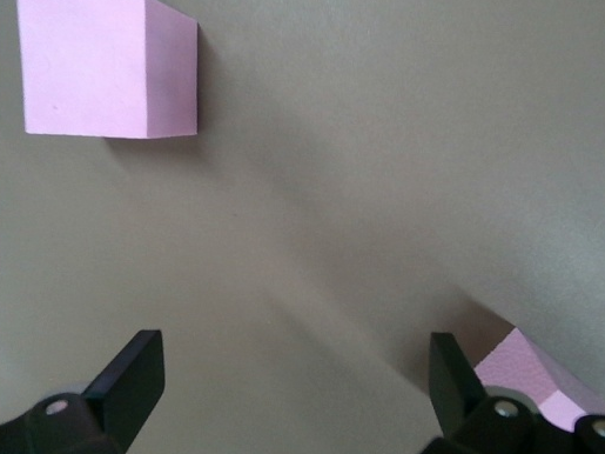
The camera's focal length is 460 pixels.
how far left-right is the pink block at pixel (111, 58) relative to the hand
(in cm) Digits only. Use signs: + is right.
-8.2
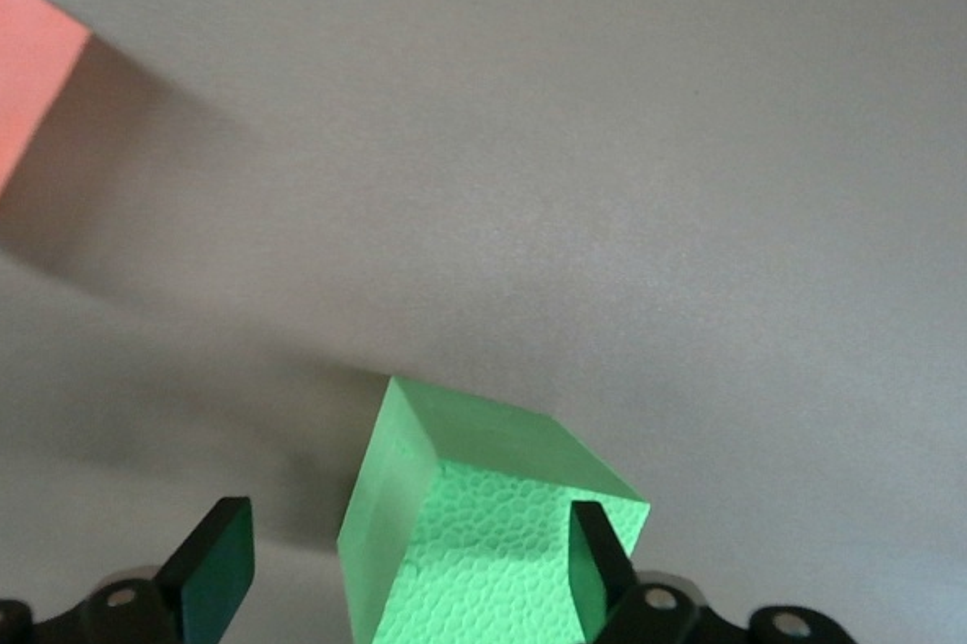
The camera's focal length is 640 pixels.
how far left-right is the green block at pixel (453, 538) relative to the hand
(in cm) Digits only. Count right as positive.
+1.1
